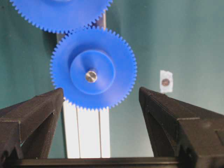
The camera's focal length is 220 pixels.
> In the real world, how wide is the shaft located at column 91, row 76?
1.2 cm
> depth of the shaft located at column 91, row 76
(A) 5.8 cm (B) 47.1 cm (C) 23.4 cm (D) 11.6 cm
(C) 23.4 cm
